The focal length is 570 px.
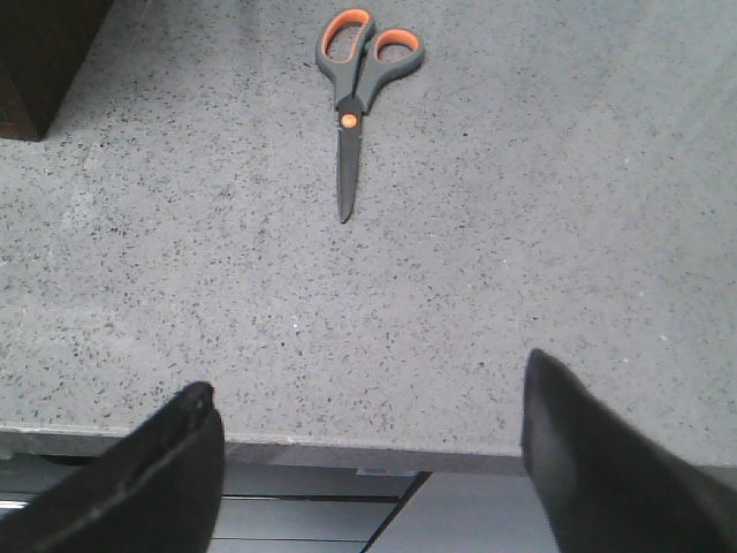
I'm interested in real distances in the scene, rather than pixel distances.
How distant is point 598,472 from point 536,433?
0.98 inches

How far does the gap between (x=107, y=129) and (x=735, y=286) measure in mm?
392

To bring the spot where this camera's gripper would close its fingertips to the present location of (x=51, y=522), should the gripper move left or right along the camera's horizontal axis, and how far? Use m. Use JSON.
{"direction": "left", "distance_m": 0.040}

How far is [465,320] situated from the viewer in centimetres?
30.7

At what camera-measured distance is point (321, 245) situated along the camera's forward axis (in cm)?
32.3

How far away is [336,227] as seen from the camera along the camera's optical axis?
0.332m

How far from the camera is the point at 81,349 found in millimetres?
273

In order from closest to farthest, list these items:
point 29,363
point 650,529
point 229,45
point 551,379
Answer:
point 650,529 → point 551,379 → point 29,363 → point 229,45

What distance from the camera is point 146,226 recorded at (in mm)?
316

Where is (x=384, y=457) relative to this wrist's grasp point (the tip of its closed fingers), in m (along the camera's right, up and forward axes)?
(0.006, -0.061, 0.154)

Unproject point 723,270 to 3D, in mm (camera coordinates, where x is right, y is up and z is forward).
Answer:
(218, -4, 348)

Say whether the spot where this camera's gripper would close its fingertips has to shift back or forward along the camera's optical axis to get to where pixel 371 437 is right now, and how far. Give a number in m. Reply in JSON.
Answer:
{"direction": "forward", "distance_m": 0.149}

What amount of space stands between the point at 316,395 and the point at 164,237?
12.4 centimetres

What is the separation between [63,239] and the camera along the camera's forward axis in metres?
0.306

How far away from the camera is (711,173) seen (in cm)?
39.7

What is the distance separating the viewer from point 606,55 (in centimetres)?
46.3

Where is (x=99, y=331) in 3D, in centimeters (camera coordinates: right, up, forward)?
(-13.0, -3.3, 27.9)

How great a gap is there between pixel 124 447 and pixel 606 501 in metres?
0.071

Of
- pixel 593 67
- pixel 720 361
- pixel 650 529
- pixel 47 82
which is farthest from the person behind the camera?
pixel 593 67

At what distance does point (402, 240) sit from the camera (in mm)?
333

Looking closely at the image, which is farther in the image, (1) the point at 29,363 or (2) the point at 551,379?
(1) the point at 29,363

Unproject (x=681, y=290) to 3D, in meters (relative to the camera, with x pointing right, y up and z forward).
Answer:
(0.185, -0.016, 0.335)

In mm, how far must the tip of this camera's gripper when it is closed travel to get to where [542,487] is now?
33

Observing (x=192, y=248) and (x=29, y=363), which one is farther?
(x=192, y=248)

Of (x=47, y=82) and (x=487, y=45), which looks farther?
(x=487, y=45)

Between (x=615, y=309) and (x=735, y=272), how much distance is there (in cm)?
9.0

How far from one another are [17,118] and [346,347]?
0.227 metres
